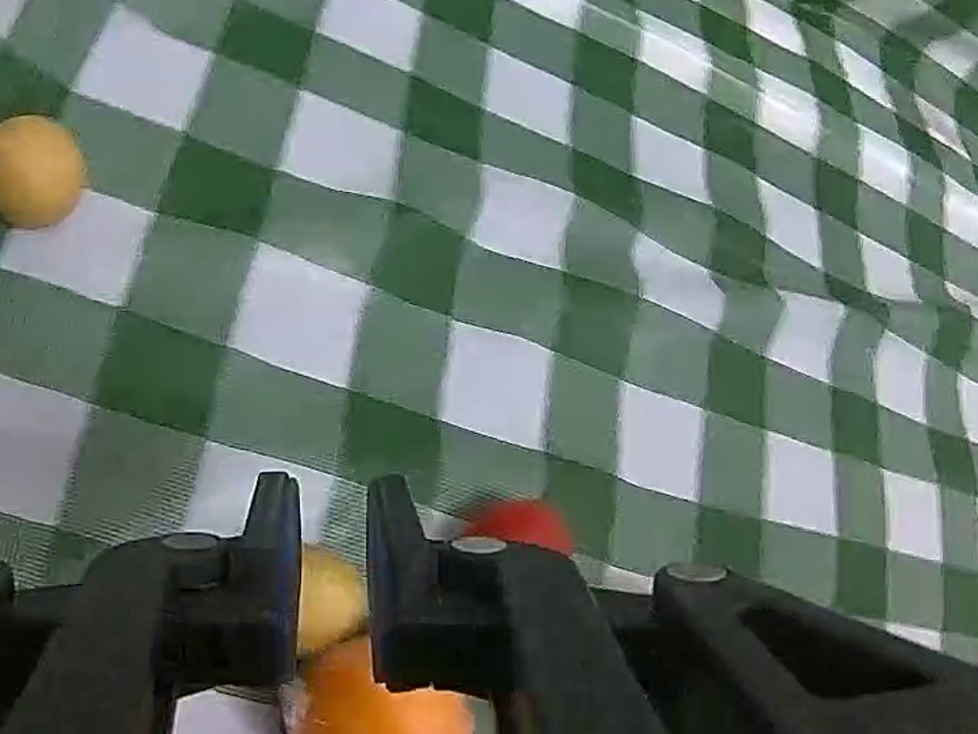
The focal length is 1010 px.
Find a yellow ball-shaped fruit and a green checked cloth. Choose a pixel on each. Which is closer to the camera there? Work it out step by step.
Yellow ball-shaped fruit: at (29, 170), depth ≈ 23.5 cm
Green checked cloth: at (638, 29), depth ≈ 39.0 cm
Depths: 23.5 < 39.0
Answer: yellow ball-shaped fruit
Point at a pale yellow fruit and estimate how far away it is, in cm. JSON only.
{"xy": [330, 592], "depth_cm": 21.2}
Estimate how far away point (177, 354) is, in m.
0.25
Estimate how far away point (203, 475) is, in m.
0.23
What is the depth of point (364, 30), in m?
0.33
